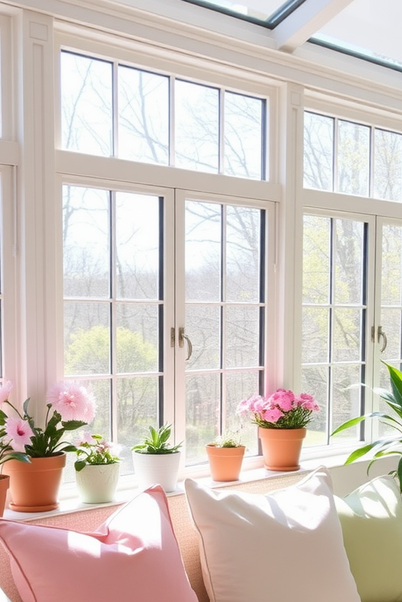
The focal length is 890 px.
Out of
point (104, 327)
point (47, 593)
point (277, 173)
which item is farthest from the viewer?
point (277, 173)

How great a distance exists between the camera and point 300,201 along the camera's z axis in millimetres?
4135

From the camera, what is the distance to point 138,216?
11.5 feet

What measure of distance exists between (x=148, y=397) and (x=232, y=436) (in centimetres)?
39

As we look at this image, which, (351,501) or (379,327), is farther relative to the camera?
(379,327)

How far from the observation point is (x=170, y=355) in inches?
141

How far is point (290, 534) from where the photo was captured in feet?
8.97

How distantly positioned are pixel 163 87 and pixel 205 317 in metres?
0.94

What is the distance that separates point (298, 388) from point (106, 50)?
5.62 feet

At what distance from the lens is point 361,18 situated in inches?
166

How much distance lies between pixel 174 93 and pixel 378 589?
6.80ft

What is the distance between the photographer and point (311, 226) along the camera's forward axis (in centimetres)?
432

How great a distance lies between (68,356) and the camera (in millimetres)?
3238

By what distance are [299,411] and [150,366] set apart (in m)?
0.70

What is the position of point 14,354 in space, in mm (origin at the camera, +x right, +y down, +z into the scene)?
(-646, 184, 3053)

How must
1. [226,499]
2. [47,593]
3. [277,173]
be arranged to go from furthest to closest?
[277,173] > [226,499] > [47,593]

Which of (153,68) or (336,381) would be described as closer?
(153,68)

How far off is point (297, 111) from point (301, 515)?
79.4 inches

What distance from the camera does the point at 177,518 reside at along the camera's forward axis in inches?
117

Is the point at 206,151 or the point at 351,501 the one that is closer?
the point at 351,501

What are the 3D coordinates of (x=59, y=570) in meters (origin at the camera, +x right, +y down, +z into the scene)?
(-0.36, 0.68, 2.17)

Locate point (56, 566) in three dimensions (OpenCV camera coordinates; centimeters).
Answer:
(-36, 67, 217)

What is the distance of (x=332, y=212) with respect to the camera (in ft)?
14.4
